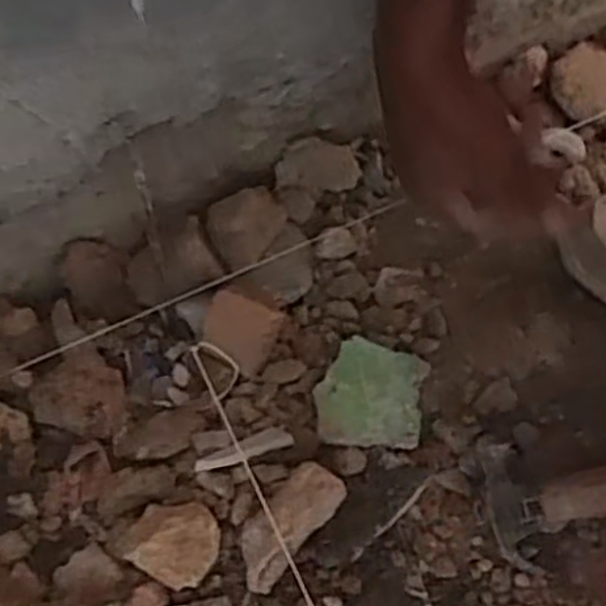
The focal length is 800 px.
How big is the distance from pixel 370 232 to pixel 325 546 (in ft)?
0.86

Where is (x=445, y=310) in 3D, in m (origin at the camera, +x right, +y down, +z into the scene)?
(0.114, 0.006, 0.657)

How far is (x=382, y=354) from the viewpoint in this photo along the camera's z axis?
62.3 cm

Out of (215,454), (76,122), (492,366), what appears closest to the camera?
(76,122)

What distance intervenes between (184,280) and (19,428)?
175 mm

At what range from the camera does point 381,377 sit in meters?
0.61

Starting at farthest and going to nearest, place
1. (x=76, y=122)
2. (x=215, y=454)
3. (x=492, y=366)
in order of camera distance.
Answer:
(x=492, y=366)
(x=215, y=454)
(x=76, y=122)

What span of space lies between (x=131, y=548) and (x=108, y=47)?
32.7 cm

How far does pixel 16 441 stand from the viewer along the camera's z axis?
0.60 meters

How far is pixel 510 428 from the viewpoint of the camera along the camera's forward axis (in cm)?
61.3

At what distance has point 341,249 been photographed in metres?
0.68

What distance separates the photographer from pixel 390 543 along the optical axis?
22.52 inches

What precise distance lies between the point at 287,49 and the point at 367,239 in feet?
0.59

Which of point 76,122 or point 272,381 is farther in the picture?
point 272,381

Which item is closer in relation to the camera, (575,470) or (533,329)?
(575,470)

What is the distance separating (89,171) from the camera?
22.50 inches

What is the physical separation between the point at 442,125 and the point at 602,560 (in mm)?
333

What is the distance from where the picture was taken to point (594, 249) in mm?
657

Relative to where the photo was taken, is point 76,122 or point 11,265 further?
point 11,265

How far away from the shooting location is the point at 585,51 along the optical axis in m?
0.76

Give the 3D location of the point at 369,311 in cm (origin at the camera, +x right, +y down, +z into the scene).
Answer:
(5.4, 0.7, 66.3)

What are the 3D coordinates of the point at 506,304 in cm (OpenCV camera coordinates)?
(16.4, 0.2, 66.4)

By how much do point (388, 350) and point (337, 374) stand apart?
4.8cm
